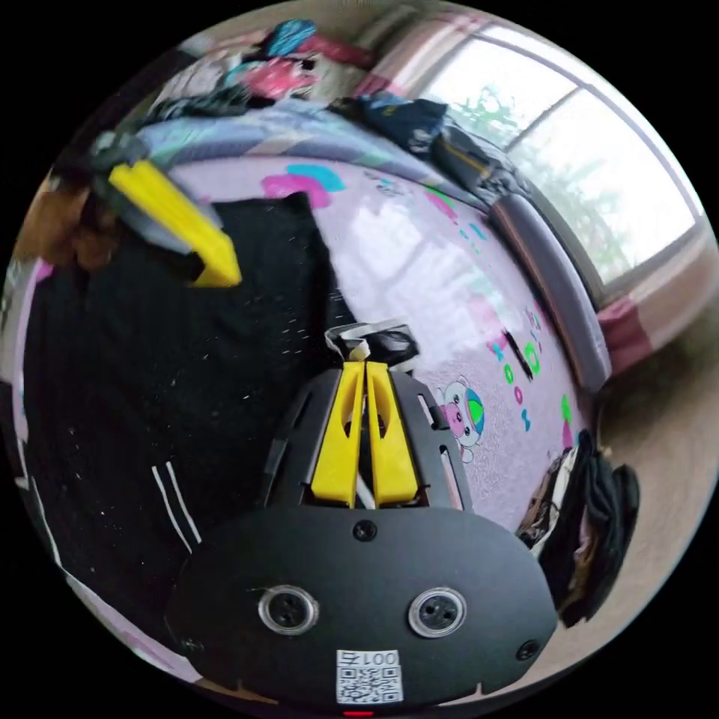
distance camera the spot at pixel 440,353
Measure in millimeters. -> 294
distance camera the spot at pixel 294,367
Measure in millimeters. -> 200
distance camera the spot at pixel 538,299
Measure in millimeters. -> 641
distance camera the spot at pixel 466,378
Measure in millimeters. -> 306
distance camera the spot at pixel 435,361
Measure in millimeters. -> 285
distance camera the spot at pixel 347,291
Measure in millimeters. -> 257
